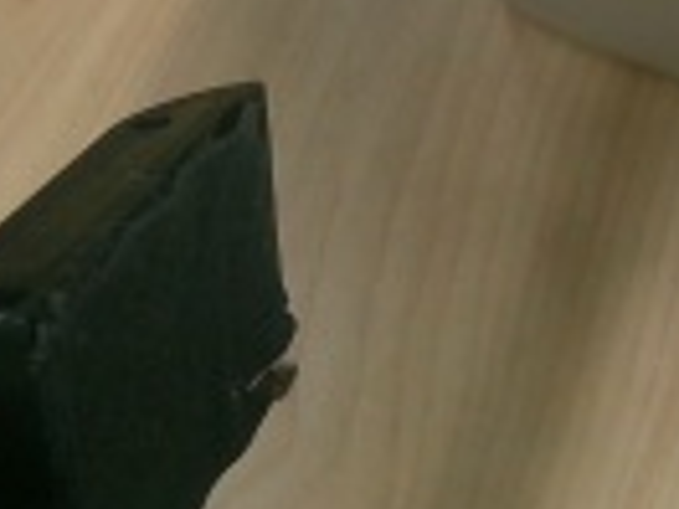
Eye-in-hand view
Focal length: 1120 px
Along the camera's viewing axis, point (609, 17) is 9.1 in out.
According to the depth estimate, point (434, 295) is 10.2 in from the camera.
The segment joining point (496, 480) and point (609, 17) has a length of 4.1 in.
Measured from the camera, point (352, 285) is 10.4 in away.
